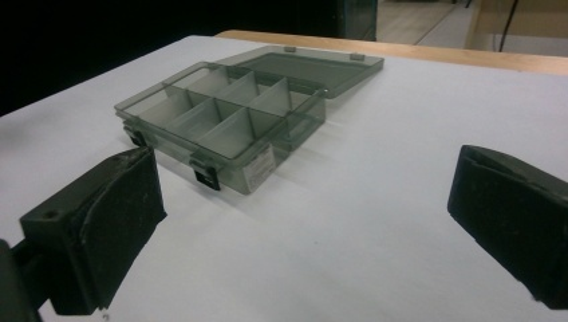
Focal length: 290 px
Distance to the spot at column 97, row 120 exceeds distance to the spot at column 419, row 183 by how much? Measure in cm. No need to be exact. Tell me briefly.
The spot at column 97, row 120 is 17 cm farther back.
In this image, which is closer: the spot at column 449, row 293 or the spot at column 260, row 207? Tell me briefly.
It's the spot at column 449, row 293.
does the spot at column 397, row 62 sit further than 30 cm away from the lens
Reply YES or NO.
YES
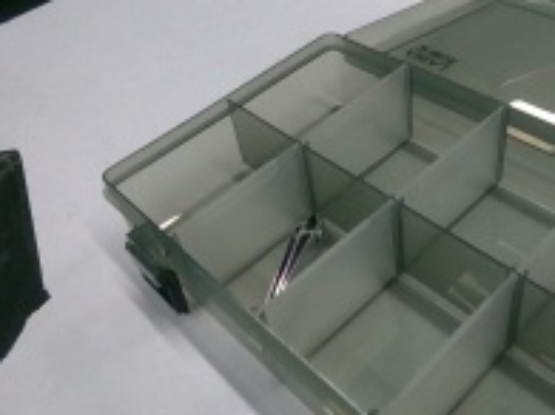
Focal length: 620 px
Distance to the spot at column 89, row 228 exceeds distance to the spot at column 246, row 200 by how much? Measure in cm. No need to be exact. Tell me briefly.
The spot at column 89, row 228 is 5 cm farther back.
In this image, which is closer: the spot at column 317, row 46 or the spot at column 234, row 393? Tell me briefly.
It's the spot at column 234, row 393.
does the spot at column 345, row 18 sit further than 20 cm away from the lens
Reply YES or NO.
YES
